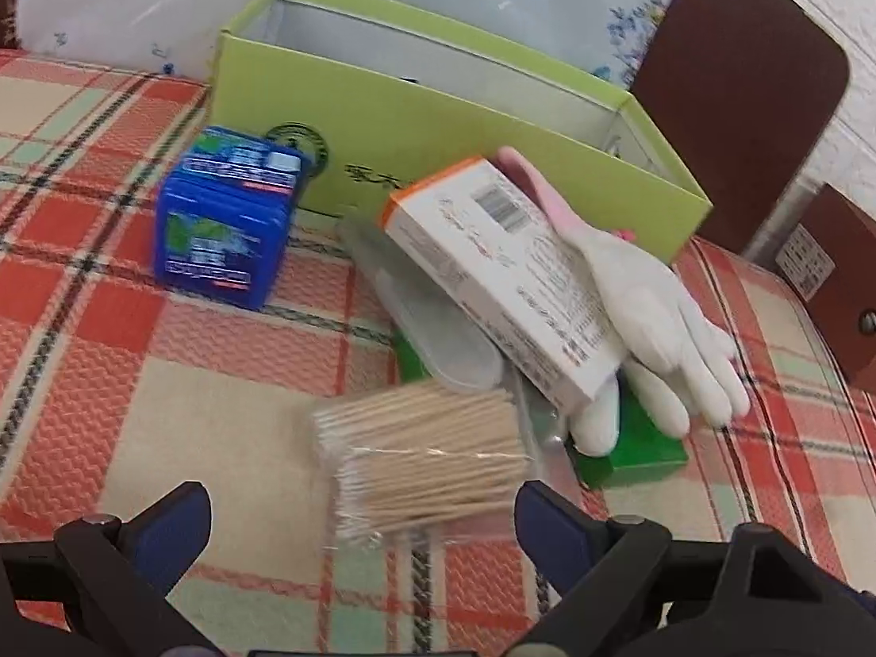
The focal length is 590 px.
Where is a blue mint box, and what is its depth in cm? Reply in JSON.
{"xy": [226, 204], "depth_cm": 21.6}
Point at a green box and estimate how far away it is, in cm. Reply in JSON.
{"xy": [389, 90], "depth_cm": 25.6}
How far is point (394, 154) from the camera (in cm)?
28.2
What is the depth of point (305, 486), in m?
0.21
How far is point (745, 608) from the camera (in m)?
0.06
